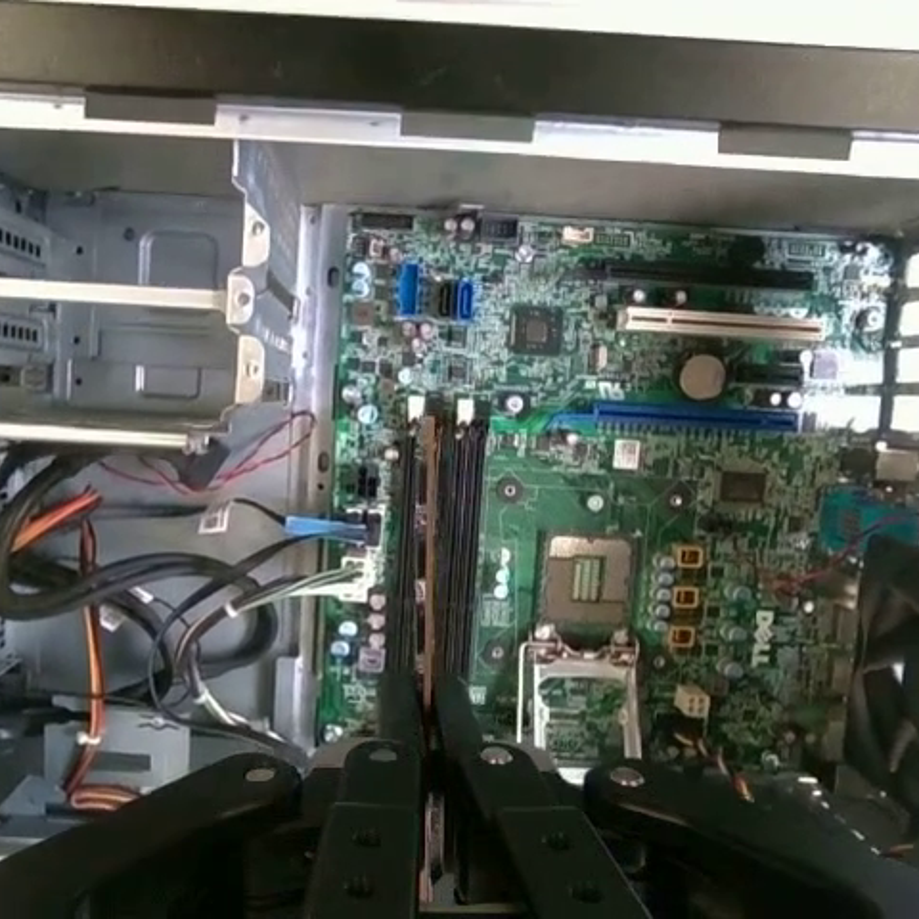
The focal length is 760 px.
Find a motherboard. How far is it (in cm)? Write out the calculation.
Location: (602, 458)
Opposite edges: (335, 482), (918, 518)
Size in the image = √((918 - 335)² + (518 - 482)²) = 584 px
Actual size ≈ 24.1 cm
Depth = focal length × actual size / size in the image = 760 × 24.1 / 584 = 31.4 cm
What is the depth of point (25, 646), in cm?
35.6
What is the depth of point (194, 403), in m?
0.35
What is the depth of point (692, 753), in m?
0.34
